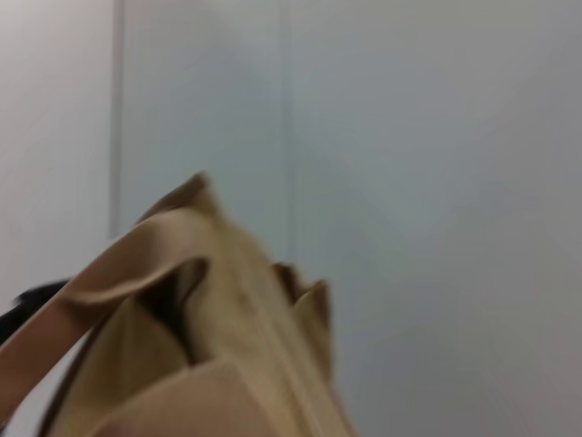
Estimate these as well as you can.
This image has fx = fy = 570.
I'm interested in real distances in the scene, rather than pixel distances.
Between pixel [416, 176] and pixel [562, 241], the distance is one hundred twenty-six millimetres.
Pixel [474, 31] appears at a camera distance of four hundred sixty-four millimetres.
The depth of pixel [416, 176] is four hundred ninety-two millimetres.
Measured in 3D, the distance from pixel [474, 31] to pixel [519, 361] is two hundred sixty-five millimetres.
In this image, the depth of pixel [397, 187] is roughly five hundred four millimetres.
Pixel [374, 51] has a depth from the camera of five hundred twenty-one millimetres.
